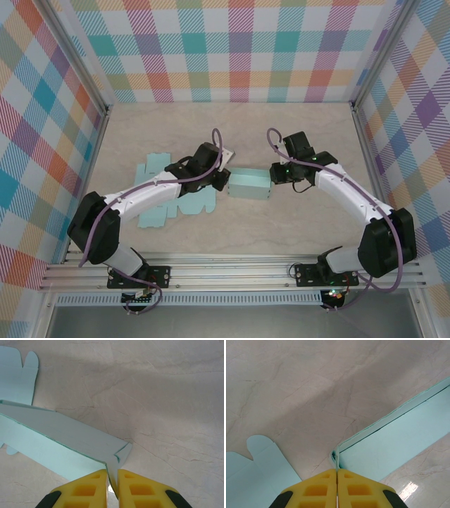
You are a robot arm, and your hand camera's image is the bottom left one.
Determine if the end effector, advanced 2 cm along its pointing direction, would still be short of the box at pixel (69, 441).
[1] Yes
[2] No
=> [1]
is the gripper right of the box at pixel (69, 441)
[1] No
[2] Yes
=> [2]
